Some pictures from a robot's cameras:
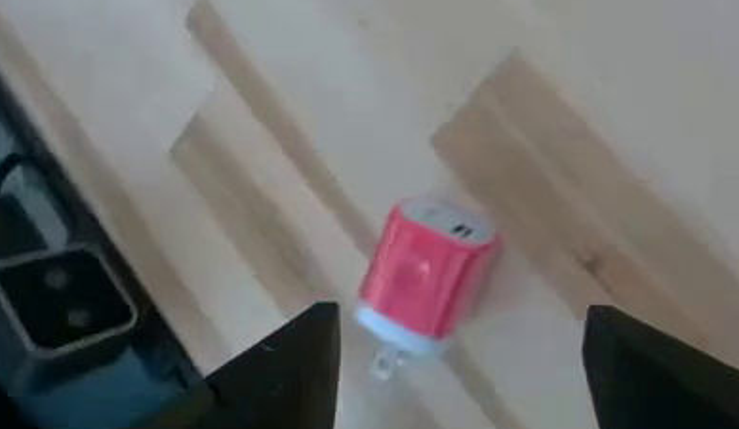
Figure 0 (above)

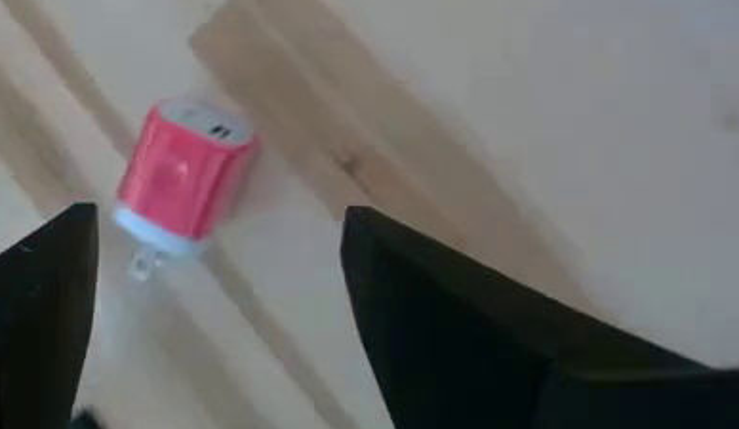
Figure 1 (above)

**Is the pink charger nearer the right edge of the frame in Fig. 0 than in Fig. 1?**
yes

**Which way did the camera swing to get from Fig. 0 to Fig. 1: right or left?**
right

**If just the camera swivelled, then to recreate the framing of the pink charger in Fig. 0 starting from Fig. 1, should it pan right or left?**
left

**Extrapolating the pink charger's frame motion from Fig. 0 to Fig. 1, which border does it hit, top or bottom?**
top

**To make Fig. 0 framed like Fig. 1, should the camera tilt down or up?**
down

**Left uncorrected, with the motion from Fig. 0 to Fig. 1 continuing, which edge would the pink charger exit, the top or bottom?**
top

